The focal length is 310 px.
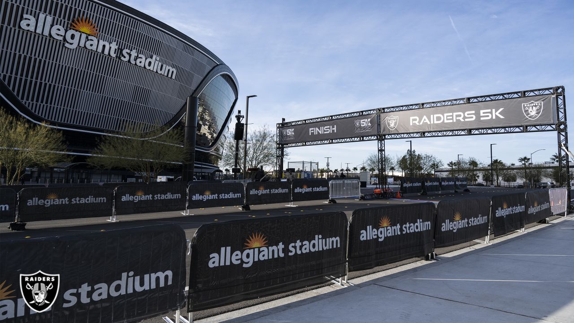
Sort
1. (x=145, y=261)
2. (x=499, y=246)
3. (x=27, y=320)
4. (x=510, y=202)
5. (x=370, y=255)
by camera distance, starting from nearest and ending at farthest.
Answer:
(x=27, y=320)
(x=145, y=261)
(x=370, y=255)
(x=499, y=246)
(x=510, y=202)

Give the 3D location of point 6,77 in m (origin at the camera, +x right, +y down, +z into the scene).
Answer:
(-32.89, -9.82, 36.84)

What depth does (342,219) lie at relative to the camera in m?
5.17

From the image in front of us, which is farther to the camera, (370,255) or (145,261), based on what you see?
(370,255)

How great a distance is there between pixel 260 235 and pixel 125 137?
3224cm

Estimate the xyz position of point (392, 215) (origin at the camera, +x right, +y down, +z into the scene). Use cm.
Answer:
(202, 103, 601)

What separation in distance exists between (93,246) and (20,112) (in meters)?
47.1

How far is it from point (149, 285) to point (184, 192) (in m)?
11.8

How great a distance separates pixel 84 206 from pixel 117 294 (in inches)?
415

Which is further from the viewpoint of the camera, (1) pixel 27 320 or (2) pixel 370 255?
(2) pixel 370 255

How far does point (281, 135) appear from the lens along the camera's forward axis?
36.0m

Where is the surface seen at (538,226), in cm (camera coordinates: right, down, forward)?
(941, 243, 1174)

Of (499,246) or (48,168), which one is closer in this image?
(499,246)

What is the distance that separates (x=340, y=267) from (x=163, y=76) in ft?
179

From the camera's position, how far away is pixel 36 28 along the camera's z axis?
121 ft

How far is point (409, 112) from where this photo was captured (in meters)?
26.1

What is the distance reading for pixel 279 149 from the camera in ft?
120

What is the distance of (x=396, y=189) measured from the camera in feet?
135

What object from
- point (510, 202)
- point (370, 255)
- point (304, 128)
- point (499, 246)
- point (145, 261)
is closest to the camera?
point (145, 261)

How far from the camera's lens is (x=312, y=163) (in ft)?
143

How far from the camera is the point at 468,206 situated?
7848mm

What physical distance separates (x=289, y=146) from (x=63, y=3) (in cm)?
3191

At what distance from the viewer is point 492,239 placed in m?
8.99
